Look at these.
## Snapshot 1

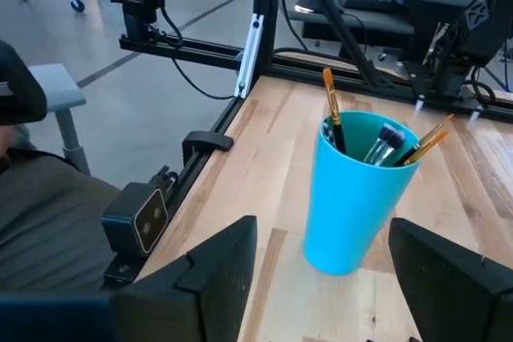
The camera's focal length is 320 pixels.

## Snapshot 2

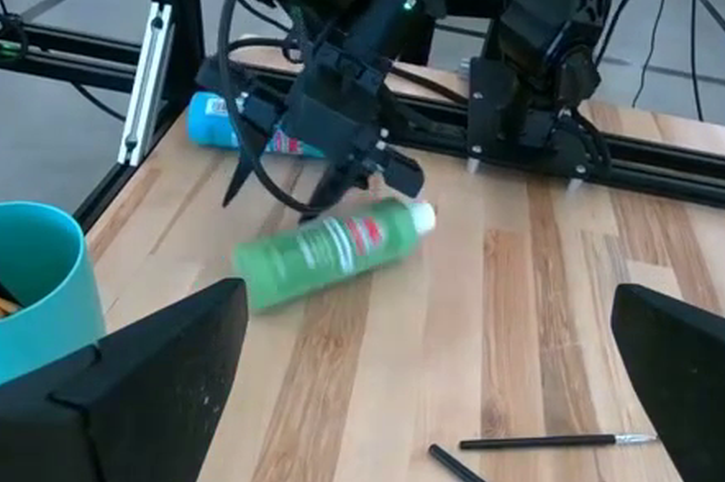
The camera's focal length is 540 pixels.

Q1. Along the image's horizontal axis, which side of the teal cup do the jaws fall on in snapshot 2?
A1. Right.

